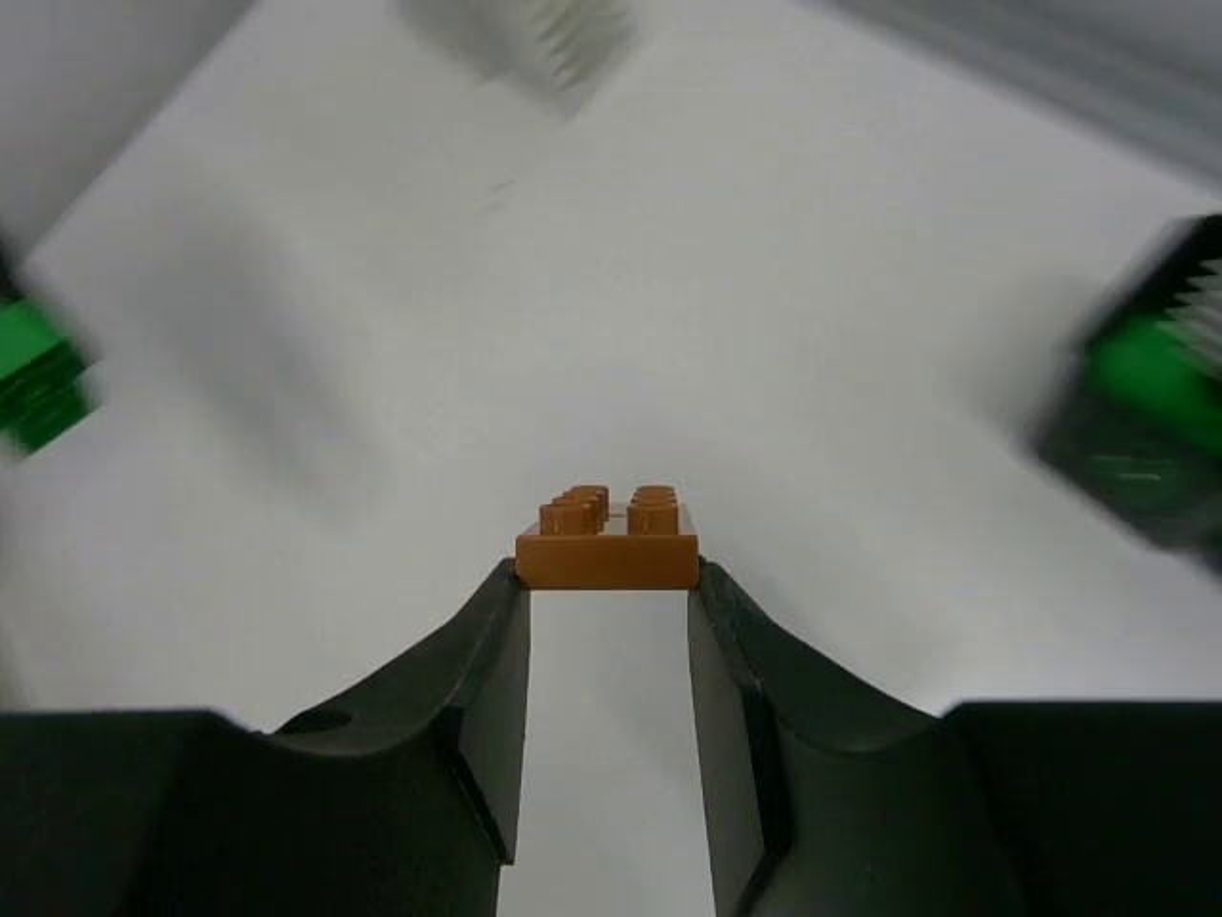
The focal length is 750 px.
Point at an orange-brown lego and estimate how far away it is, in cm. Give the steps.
Pixel: (592, 543)
Endpoints: (518, 537), (695, 537)
Apparent size = 695 - 518 = 177 px
Real size: about 3.1 cm
Distance from the camera = focal length * real size / apparent size = 750 * 3.1 / 177 = 13.1 cm
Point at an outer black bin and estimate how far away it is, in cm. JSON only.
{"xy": [1121, 449], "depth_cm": 29.4}
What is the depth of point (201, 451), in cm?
51.9
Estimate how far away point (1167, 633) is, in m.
0.32
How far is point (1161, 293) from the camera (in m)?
0.30
